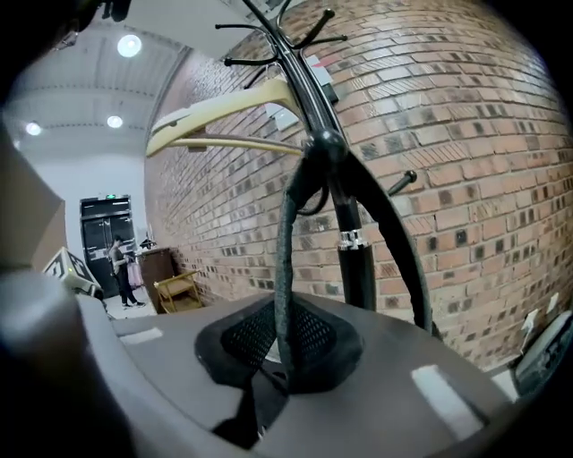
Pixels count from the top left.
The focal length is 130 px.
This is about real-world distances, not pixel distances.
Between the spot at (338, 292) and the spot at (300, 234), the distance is 25.3 cm.
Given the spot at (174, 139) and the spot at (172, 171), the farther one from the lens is the spot at (172, 171).
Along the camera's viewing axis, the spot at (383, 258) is 35.6 cm out.
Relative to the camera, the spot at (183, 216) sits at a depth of 111.4 cm.
